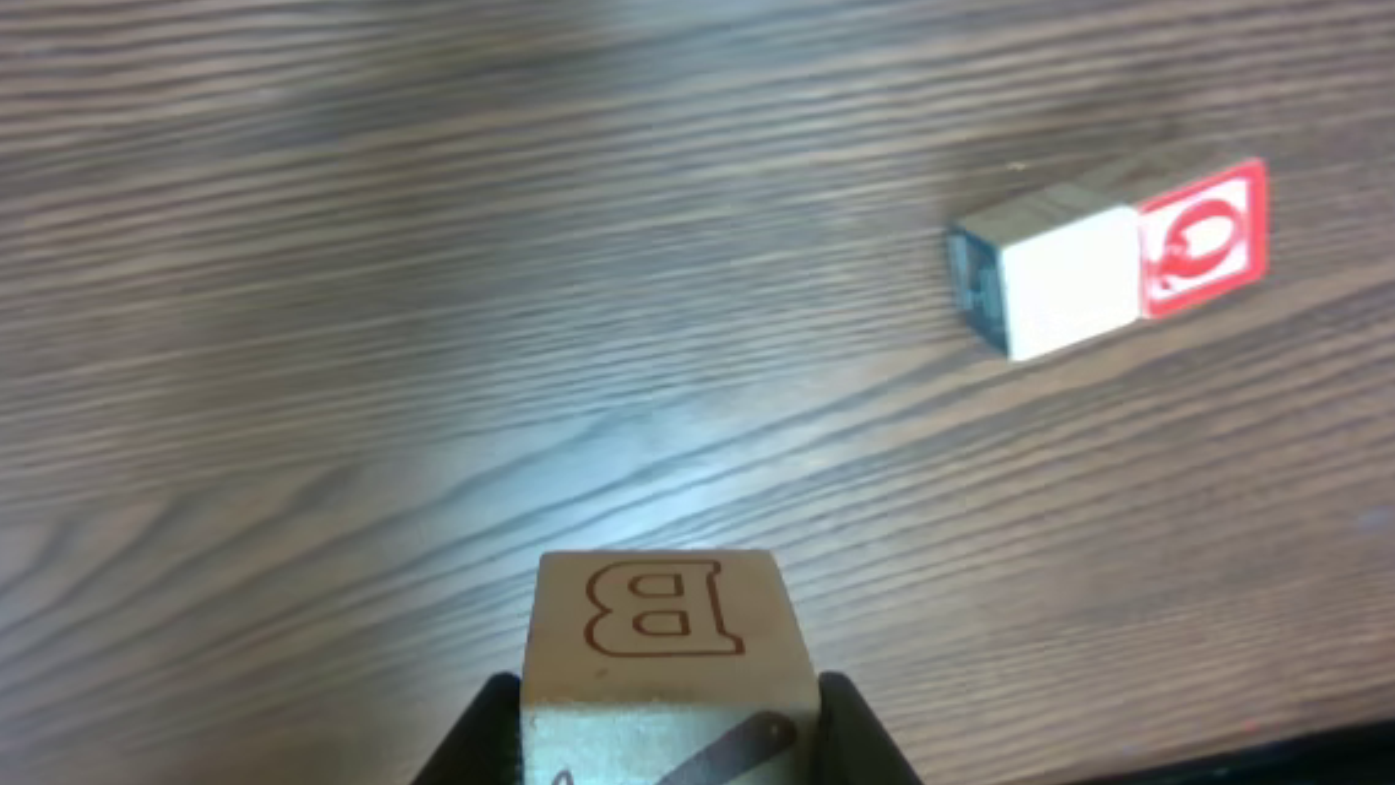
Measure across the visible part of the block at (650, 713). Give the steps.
Real span ≈ 3.0 cm
Edge pixels: (523, 713), (817, 713)
Apparent span = 817 - 523 = 294 px
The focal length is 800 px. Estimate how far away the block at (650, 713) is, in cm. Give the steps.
Distance = focal length × real span / apparent span = 800 × 3.0 / 294 = 8.2 cm
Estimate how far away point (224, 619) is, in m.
0.239
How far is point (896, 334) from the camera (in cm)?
21.8
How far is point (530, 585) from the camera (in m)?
0.245
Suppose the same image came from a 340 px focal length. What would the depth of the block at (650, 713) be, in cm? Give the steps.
Distance = focal length × real span / apparent span = 340 × 3.0 / 294 = 3.5 cm
